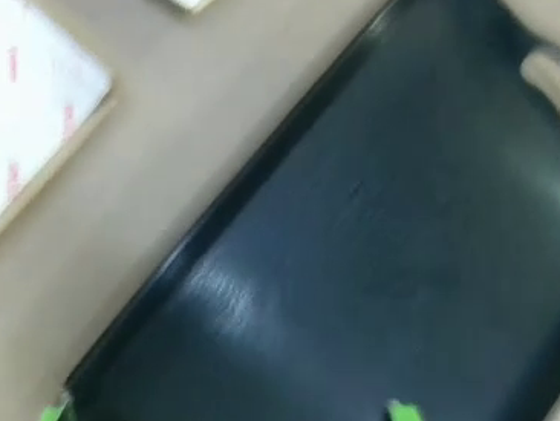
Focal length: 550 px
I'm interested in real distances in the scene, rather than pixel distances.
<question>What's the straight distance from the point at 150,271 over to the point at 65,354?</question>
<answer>6.8 cm</answer>
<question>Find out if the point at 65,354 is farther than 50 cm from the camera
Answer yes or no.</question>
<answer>no</answer>
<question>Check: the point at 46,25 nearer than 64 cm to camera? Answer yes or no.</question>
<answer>yes</answer>
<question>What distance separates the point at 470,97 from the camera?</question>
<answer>36.2 cm</answer>
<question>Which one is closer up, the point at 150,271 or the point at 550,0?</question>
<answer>the point at 150,271</answer>
